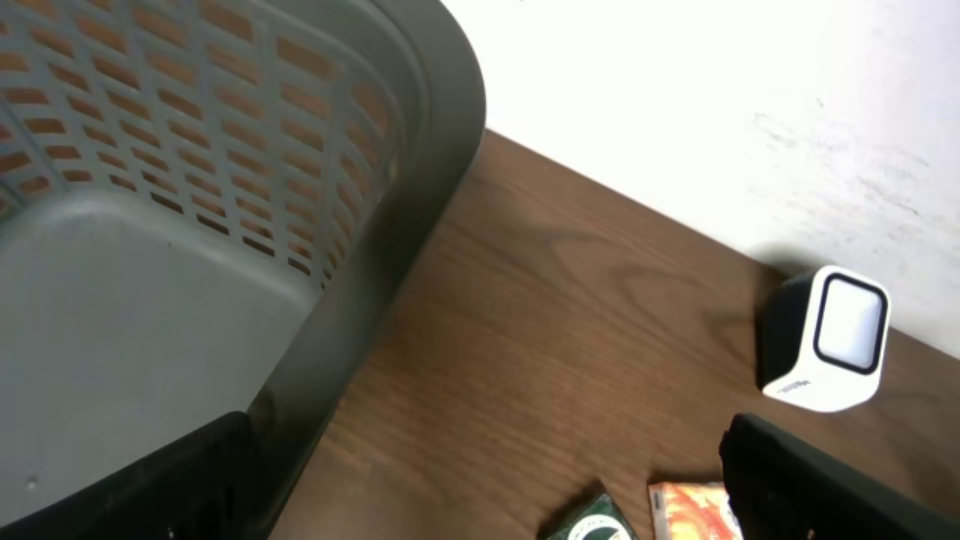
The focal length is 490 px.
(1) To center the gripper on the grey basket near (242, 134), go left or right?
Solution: left
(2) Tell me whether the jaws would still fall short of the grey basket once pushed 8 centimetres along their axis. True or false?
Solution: true
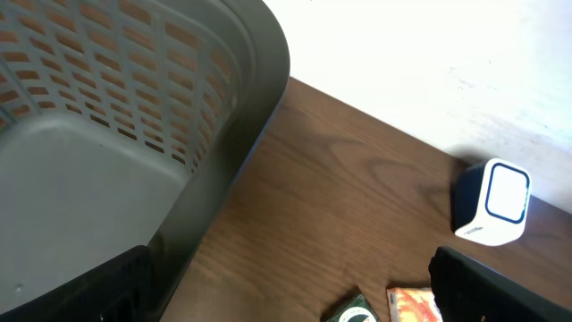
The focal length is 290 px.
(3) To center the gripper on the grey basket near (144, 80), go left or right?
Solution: left
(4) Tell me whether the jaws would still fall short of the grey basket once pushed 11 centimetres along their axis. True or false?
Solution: true
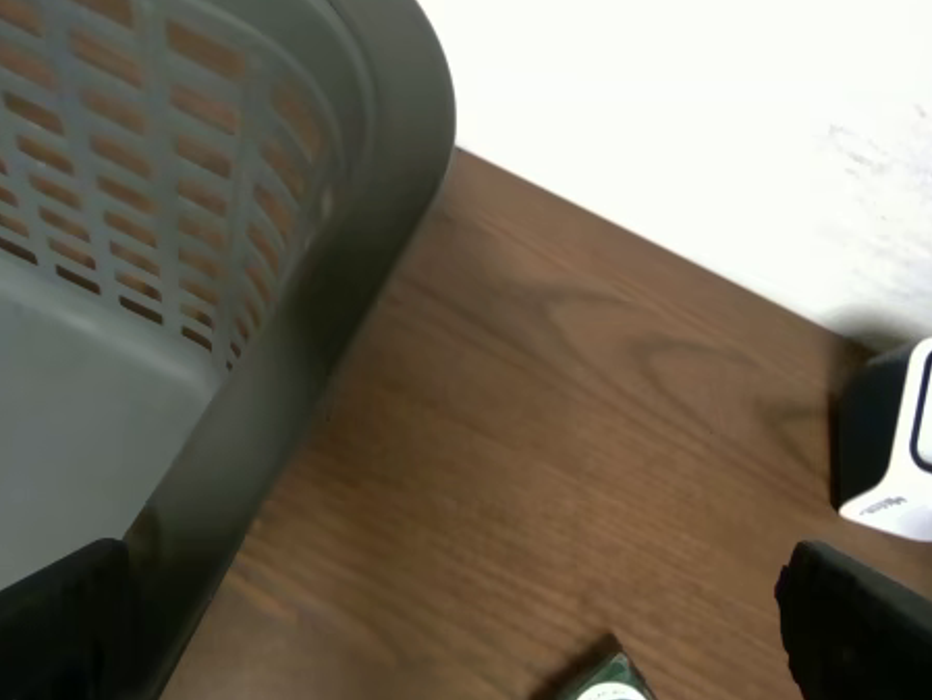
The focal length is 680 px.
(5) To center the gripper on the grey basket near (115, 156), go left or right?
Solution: left
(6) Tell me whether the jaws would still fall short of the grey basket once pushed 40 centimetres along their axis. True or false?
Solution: false
